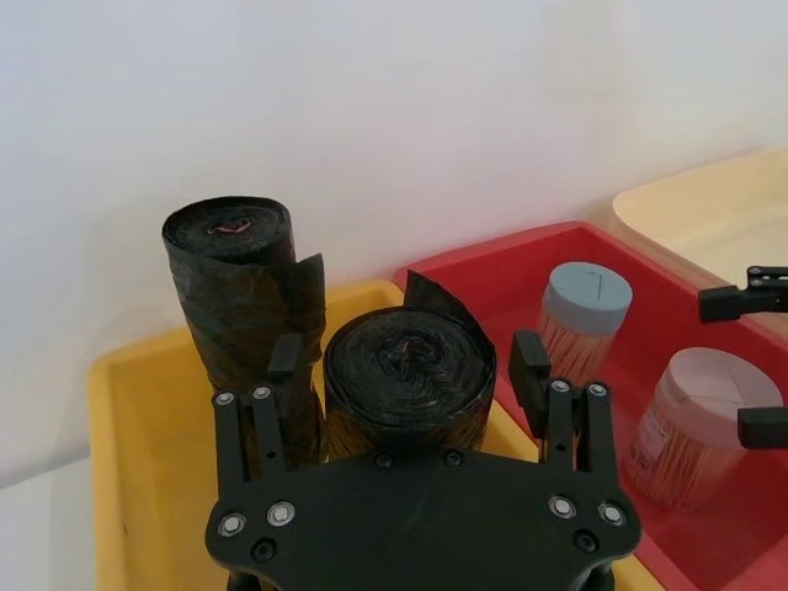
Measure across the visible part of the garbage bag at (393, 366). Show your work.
True span ≈ 5.2 cm
Edges: (324, 366), (495, 366)
Span in the image = 495 − 324 = 171 px
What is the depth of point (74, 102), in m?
0.205
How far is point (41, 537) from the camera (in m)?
0.257
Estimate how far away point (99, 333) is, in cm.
26.3
